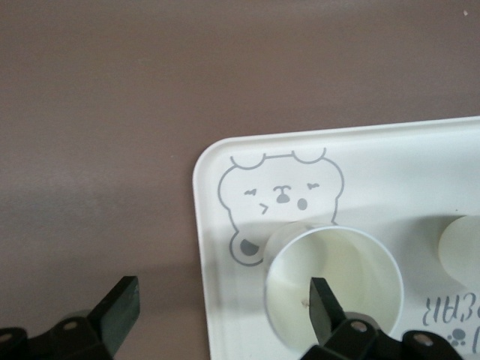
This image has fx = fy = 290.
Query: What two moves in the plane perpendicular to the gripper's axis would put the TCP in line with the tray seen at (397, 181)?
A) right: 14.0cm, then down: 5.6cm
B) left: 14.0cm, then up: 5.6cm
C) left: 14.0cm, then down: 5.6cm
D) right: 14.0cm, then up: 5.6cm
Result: D) right: 14.0cm, then up: 5.6cm
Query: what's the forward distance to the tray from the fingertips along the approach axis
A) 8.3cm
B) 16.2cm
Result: A) 8.3cm
